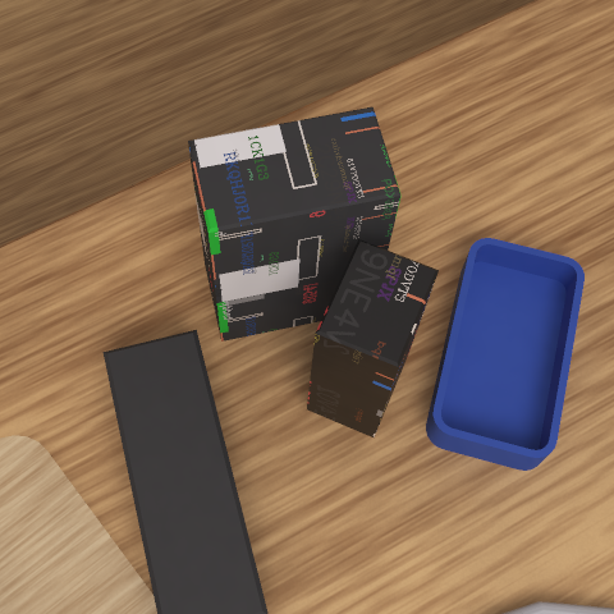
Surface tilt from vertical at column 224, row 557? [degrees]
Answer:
90
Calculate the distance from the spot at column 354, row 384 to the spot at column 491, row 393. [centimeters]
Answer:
6.3
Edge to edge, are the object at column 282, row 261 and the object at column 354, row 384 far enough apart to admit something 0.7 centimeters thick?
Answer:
Nope
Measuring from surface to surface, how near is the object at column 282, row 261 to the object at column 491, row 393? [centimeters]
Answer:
2.6
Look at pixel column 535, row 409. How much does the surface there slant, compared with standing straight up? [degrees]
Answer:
90
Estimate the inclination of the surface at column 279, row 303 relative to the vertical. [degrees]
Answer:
0
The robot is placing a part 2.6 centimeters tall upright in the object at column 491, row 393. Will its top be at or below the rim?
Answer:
Nope
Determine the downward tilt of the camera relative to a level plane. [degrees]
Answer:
66
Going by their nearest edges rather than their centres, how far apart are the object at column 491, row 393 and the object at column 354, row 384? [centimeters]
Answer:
1.1
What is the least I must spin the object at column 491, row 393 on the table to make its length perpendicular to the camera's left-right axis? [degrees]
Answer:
10
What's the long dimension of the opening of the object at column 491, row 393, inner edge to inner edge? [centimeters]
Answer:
6.6
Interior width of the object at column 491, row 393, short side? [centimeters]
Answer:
3.4
